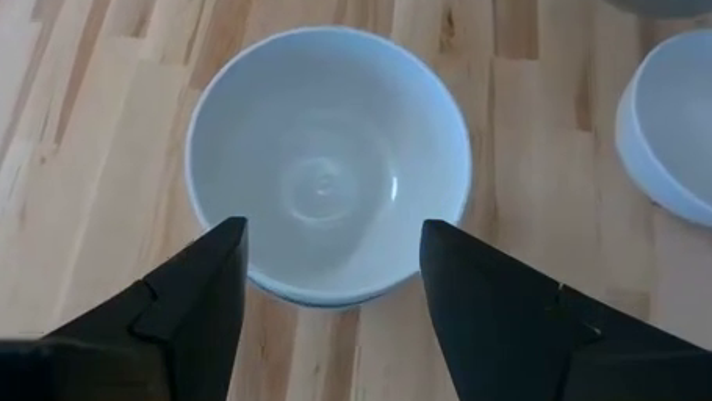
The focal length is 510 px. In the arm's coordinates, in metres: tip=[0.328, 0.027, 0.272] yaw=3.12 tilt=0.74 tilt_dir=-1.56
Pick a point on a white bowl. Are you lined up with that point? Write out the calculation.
White bowl: pixel (706, 107)
Where the gripper would land if it went straight down: (324, 331)
Error right in the picture ≈ 0.309 m
Error up in the picture ≈ 0.164 m
Picture right, in the arm's axes = (cos(yaw), sin(yaw)) = (cos(3.12), sin(3.12)) = (-1.000, 0.022)
Picture up, in the arm's axes = (-sin(yaw), cos(yaw)) = (-0.022, -1.000)
Move = error right × picture right + error up × picture up = 0.309 × (-1.000, 0.022) + 0.164 × (-0.022, -1.000) = (-0.313, -0.157) m
Goal = tip + move = (0.328, 0.027) + (-0.313, -0.157) = (0.015, -0.130) m
Distance to move = √((-0.313)² + (-0.157)²) = 0.350 m
Lined up (within 0.02 m)? 0.350 ≥ 0.02, so no
